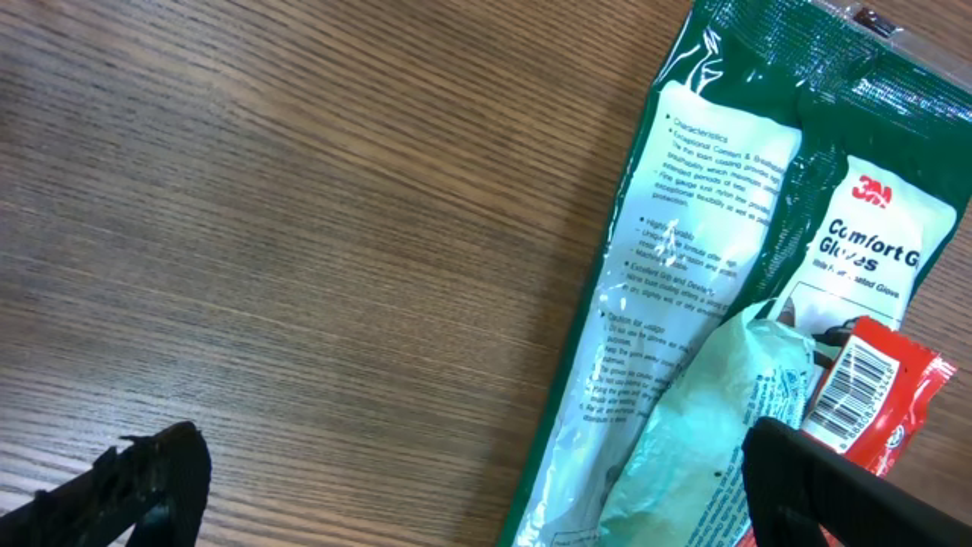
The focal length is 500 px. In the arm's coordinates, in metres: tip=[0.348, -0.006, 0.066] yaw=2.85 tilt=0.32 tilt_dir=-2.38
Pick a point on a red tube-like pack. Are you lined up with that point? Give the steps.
Red tube-like pack: at (883, 382)
Going straight down, the gripper lands at: (447, 331)
Offset right in the picture ~ 0.125 m
Offset up in the picture ~ -0.005 m
Picture right, in the arm's axes = (cos(yaw), sin(yaw)) = (cos(2.85), sin(2.85)) = (-0.958, 0.287)
Picture up, in the arm's axes = (-sin(yaw), cos(yaw)) = (-0.287, -0.958)
Move = offset right * picture right + offset up * picture up = 0.125 * (-0.958, 0.287) + (-0.005) * (-0.287, -0.958) = (-0.118, 0.041) m
New position = tip + move = (0.348, -0.006) + (-0.118, 0.041) = (0.230, 0.035) m
Distance to move = sqrt((-0.118)**2 + 0.041**2) = 0.125 m
Lined up (within 0.02 m)? 0.125 >= 0.02, so no
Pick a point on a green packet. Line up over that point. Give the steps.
Green packet: at (792, 199)
Going straight down, the gripper lands at: (447, 331)
Offset right in the picture ~ 0.116 m
Offset up in the picture ~ 0.047 m
Picture right, in the arm's axes = (cos(yaw), sin(yaw)) = (cos(2.85), sin(2.85)) = (-0.958, 0.287)
Picture up, in the arm's axes = (-sin(yaw), cos(yaw)) = (-0.287, -0.958)
Move = offset right * picture right + offset up * picture up = 0.116 * (-0.958, 0.287) + 0.047 * (-0.287, -0.958) = (-0.125, -0.012) m
New position = tip + move = (0.348, -0.006) + (-0.125, -0.012) = (0.223, -0.018) m
Distance to move = sqrt((-0.125)**2 + (-0.012)**2) = 0.126 m
Lined up before the move (within 0.02 m)? 0.126 >= 0.02, so no
